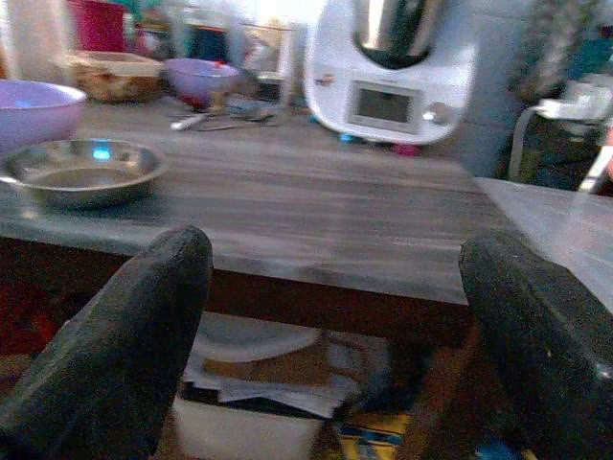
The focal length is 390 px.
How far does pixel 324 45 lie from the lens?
0.655 metres

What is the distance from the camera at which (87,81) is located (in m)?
0.623

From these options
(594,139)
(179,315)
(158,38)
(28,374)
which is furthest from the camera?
(158,38)

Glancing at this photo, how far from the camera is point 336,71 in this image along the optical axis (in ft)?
2.119

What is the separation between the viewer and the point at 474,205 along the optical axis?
468mm

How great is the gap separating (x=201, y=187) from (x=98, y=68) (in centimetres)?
37.3

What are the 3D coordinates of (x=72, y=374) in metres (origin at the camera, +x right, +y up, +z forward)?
(-0.033, -0.021, 0.054)

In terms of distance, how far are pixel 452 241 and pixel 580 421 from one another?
326 mm

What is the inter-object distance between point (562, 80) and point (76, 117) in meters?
0.762

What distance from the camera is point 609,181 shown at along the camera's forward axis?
22.73 inches

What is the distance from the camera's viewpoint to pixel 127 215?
33.0 cm

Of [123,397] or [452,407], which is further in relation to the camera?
[452,407]

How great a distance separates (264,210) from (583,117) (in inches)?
22.29

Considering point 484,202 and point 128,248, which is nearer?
point 128,248

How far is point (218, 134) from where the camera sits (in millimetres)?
571

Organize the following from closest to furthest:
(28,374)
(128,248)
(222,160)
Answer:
(28,374), (128,248), (222,160)

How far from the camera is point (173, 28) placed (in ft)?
2.683

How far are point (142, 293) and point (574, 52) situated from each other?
0.852 meters

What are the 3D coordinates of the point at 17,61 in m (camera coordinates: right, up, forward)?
(-0.398, 0.226, 0.535)

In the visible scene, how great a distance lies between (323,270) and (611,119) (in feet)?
1.868

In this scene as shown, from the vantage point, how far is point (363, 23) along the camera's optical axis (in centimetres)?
66.1

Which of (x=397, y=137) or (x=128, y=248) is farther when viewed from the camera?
(x=397, y=137)

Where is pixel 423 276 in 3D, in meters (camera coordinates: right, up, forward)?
(0.095, -0.041, 0.312)
